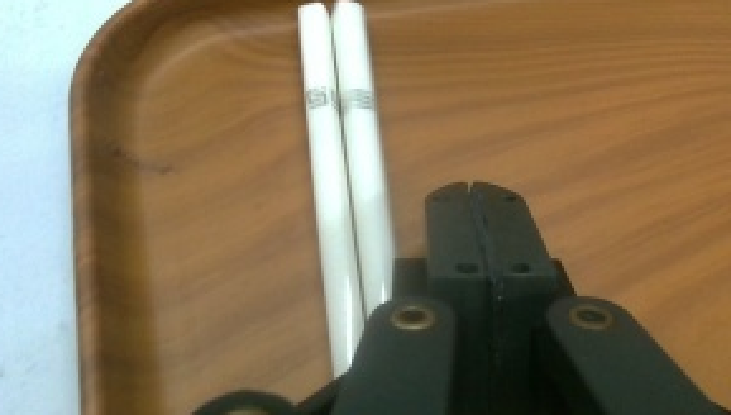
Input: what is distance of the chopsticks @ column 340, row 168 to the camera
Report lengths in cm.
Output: About 11.8 centimetres from the camera.
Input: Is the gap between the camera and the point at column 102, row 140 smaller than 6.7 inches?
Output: yes
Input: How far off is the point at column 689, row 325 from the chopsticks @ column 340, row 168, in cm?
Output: Approximately 8.1 centimetres.
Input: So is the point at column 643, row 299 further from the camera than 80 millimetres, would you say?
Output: yes
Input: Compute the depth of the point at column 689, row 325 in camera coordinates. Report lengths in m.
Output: 0.110 metres, roughly.
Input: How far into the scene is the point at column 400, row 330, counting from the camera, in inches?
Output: Maybe 2.7 inches.
